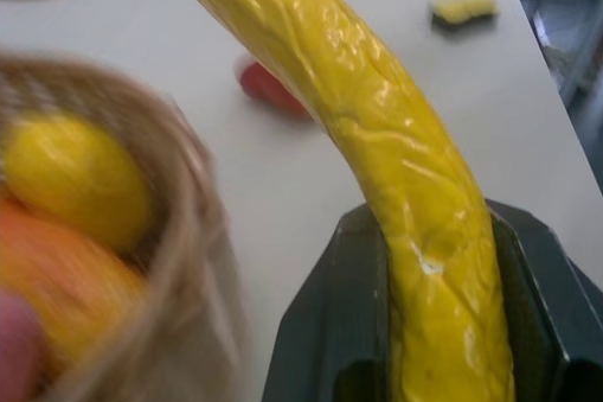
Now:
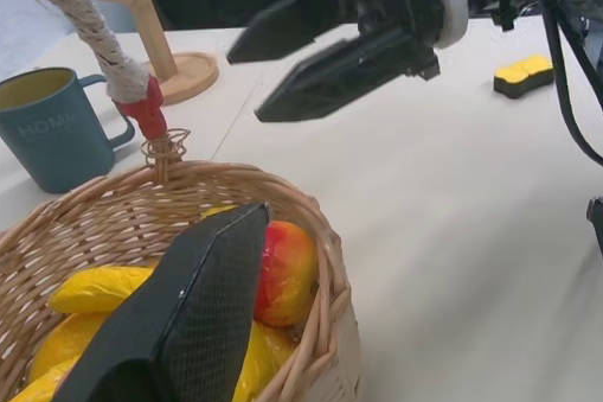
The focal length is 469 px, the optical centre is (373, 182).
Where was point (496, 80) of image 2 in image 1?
[435, 18]
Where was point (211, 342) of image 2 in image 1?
on the gripper
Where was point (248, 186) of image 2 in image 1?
[110, 102]
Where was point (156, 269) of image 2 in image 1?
on the gripper
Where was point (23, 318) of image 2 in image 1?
out of view
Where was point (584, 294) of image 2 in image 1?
hidden
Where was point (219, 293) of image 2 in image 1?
on the gripper
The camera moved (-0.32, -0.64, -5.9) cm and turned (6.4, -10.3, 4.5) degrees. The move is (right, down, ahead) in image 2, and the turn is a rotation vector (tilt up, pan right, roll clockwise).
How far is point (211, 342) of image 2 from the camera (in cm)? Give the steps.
In image 1: it moves with the camera, so can't triangulate
Depth ≈ 7.0 cm
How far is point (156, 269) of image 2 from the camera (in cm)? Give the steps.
In image 1: it moves with the camera, so can't triangulate
Depth ≈ 6.9 cm
